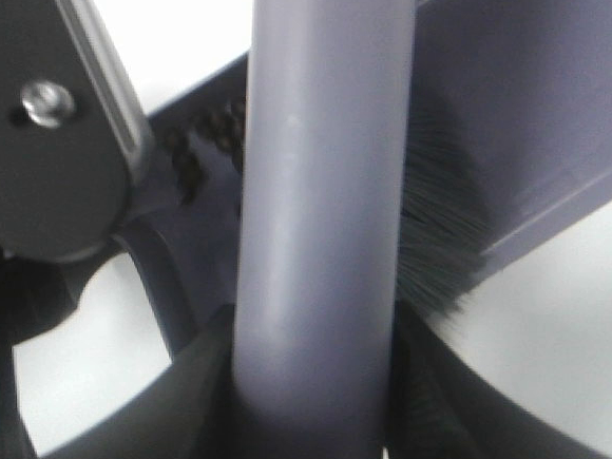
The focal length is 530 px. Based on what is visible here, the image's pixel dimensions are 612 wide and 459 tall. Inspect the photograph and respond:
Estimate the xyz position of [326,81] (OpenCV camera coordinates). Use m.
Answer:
(0.003, -0.025, 0.088)

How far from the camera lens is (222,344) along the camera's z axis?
0.097 metres

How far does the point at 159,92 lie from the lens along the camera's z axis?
0.241m

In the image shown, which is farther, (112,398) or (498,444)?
(112,398)

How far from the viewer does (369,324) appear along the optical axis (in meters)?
0.093

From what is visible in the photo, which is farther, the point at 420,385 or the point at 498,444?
the point at 420,385

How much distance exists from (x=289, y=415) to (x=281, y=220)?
0.108 feet

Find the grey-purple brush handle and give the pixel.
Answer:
(320, 179)

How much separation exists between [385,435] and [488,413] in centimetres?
3.2

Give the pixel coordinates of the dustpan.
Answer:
(541,127)

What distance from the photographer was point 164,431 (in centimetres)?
7.1

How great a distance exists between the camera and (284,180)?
0.297 feet

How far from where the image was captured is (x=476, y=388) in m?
0.083

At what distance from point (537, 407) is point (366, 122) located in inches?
5.32

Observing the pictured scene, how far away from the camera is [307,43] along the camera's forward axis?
8.9 cm

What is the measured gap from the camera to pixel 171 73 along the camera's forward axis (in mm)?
240

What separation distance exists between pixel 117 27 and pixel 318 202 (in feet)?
0.690

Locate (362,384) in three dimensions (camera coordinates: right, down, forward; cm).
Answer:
(1.0, 2.7, 9.4)

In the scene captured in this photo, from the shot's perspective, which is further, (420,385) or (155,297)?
(155,297)
